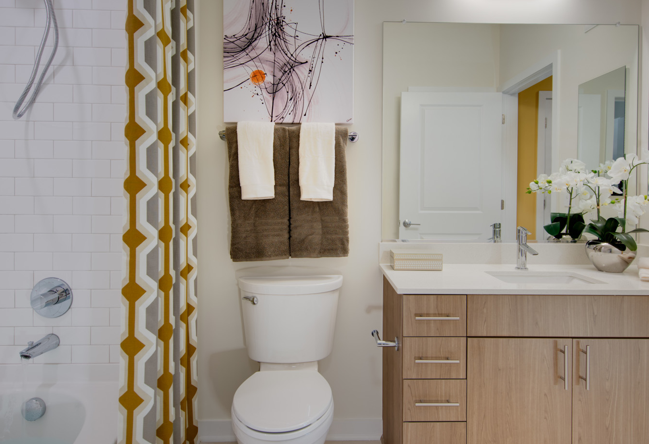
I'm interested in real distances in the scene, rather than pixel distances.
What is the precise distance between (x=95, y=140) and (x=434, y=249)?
1.50 metres

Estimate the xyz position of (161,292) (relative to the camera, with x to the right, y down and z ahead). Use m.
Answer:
(-0.51, 0.22, 1.20)

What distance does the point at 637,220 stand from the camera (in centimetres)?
183

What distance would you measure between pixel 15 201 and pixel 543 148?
2.22 meters

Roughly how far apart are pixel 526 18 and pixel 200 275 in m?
1.95

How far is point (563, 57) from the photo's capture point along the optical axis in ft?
5.96

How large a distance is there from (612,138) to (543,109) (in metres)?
0.35

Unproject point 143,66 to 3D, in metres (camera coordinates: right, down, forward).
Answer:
(-0.50, -0.43, 1.03)

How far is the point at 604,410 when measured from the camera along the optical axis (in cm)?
142

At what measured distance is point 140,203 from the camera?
1.05 m

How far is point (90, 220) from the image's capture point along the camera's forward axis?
4.73 ft

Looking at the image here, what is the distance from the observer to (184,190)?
144cm

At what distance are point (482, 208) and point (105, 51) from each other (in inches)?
67.6

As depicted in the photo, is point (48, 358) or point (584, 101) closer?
point (48, 358)

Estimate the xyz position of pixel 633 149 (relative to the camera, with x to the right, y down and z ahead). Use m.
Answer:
(1.40, -0.34, 1.81)

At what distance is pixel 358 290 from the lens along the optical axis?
1848 mm

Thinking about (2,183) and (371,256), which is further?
(371,256)

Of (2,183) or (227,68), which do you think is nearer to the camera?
(2,183)

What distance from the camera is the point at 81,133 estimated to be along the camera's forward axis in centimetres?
141

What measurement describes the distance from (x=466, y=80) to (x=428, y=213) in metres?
0.64

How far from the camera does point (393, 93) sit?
1785mm
